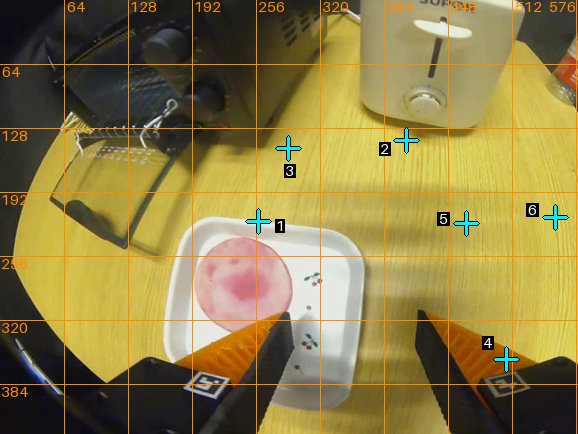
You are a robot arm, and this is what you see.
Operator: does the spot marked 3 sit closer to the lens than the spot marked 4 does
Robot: no
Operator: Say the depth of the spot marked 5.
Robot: about 0.156 m
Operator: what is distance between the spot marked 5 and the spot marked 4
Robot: about 0.122 m
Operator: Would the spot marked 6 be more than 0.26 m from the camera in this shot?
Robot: no
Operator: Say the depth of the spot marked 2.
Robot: about 0.205 m
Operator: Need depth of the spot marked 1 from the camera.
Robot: about 0.189 m
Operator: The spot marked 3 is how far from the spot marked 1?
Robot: about 0.088 m
